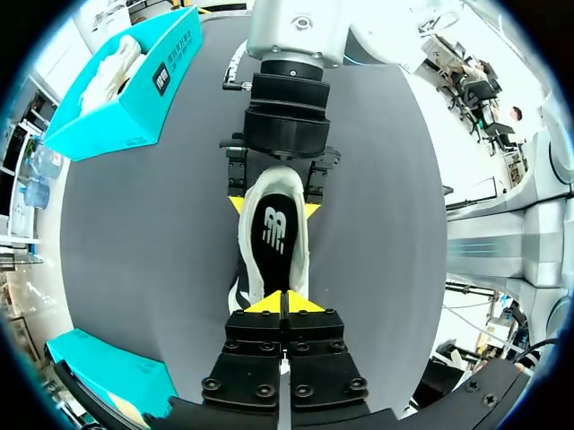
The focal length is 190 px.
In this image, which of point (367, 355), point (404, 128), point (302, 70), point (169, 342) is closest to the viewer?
point (302, 70)

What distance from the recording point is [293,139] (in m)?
0.12

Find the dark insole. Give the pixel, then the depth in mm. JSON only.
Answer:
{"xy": [279, 228], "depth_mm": 250}

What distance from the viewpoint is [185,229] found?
0.27 meters

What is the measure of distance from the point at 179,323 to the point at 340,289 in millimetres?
279

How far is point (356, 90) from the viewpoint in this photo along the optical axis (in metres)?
0.35

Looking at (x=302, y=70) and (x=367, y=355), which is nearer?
(x=302, y=70)

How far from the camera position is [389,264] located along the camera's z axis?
316mm

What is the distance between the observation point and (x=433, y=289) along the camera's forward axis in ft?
1.09

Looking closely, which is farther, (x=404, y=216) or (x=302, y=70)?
(x=404, y=216)

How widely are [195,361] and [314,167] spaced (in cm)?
36.9

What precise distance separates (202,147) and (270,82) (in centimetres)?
20.6

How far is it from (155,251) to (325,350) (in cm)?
29.7

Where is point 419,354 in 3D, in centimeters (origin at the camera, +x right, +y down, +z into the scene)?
(35.9, 36.2, 31.3)

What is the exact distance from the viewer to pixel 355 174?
1.060ft

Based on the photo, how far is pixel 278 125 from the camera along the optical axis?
0.389 feet

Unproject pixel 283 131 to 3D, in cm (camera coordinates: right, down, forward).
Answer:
(-0.1, -6.1, 12.0)

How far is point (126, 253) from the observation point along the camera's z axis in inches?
9.51
